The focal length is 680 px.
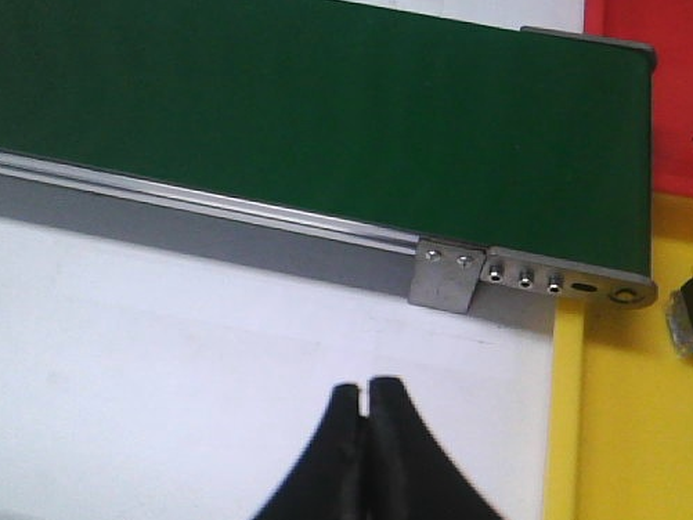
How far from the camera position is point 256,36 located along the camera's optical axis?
0.39m

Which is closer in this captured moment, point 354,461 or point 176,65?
point 354,461

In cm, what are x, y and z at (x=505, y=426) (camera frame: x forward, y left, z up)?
(35.2, -8.2, -8.6)

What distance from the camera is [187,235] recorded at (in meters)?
0.41

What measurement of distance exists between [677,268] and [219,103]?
27.7 centimetres

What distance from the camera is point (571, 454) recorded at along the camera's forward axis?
12.47 inches

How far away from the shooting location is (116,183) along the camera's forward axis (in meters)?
0.35

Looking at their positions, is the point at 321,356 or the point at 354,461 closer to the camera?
the point at 354,461

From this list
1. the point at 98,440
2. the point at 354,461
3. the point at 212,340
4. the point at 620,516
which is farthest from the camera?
the point at 212,340

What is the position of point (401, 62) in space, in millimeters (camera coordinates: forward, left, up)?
(381, -31, 111)

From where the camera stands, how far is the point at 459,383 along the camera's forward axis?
1.192 ft

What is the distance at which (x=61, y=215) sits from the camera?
41.6 cm

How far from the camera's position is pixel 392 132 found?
358mm

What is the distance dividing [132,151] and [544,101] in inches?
8.65

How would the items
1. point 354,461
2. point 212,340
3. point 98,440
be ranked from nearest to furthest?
point 354,461 < point 98,440 < point 212,340

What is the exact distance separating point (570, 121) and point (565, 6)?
18.8cm

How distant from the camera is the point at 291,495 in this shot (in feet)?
0.26

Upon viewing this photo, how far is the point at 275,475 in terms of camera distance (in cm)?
34.1

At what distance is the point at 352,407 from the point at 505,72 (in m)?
0.32

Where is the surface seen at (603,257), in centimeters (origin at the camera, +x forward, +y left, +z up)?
(32.1, -12.2, 0.1)

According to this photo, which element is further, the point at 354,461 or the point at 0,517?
the point at 0,517

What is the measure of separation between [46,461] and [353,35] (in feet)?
0.91

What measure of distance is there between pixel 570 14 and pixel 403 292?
0.866 feet
